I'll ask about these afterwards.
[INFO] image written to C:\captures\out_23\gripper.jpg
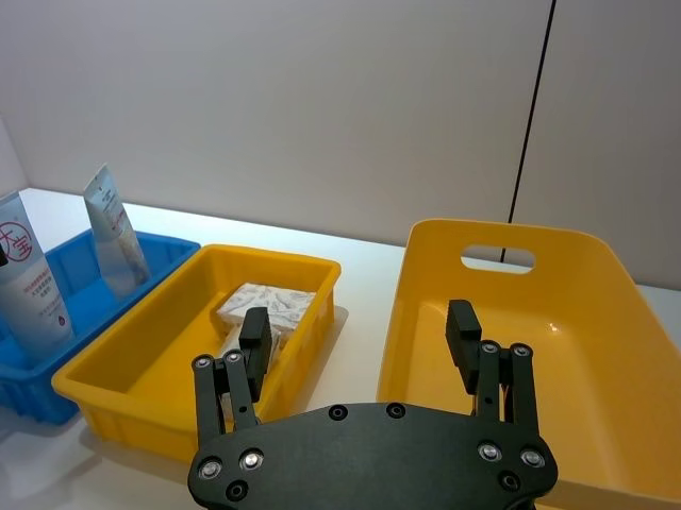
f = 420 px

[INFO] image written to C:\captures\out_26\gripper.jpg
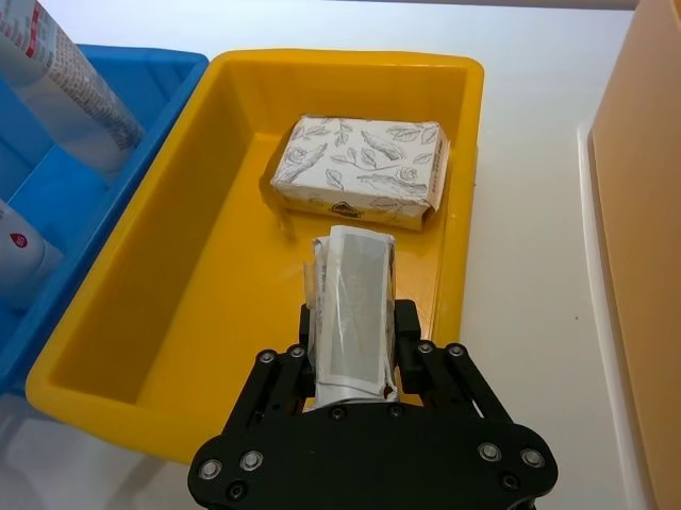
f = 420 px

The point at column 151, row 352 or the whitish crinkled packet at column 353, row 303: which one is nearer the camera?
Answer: whitish crinkled packet at column 353, row 303
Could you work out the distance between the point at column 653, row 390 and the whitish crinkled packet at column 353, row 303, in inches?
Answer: 5.2
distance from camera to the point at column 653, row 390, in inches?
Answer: 6.7
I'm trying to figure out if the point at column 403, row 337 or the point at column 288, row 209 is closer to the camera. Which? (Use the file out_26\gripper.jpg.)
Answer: point at column 403, row 337
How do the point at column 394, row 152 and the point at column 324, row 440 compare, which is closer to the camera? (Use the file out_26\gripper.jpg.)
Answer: point at column 324, row 440
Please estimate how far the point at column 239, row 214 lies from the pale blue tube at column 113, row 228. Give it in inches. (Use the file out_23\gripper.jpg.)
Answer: 11.2
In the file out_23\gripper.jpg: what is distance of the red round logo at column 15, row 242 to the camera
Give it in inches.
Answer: 14.6
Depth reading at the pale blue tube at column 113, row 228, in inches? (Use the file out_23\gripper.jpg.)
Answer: 17.2
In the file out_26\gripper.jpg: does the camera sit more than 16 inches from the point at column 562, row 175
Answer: No
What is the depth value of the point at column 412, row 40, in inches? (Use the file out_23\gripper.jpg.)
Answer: 18.6
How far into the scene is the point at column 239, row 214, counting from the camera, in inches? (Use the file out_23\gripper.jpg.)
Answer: 27.9
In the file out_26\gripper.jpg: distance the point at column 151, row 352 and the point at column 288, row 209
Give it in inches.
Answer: 4.6
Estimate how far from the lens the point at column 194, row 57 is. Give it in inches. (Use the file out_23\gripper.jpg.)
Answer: 22.8
